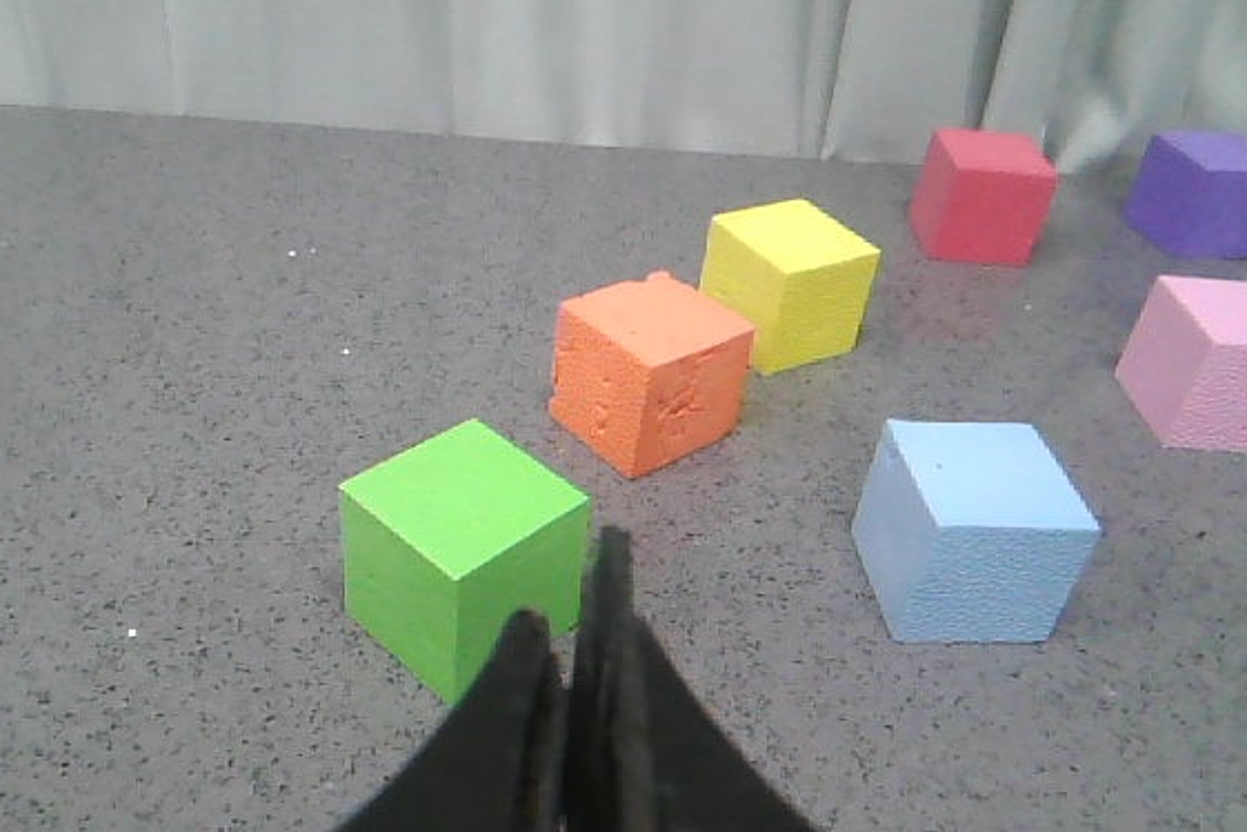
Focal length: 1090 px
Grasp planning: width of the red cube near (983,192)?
8.0 cm
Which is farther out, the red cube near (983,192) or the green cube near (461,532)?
the red cube
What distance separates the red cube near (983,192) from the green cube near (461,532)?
43.1 cm
